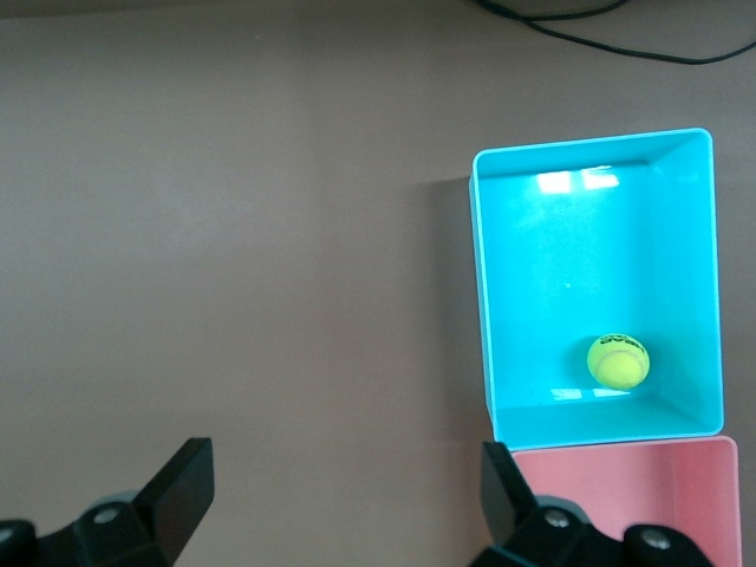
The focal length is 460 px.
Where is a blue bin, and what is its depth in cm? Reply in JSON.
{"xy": [594, 229], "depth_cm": 56.6}
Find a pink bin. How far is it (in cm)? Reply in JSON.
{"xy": [678, 484], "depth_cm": 56.9}
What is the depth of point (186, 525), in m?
0.129
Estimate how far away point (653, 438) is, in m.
0.478
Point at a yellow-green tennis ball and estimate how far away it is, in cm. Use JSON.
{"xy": [618, 359], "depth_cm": 51.6}
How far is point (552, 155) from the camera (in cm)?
49.6
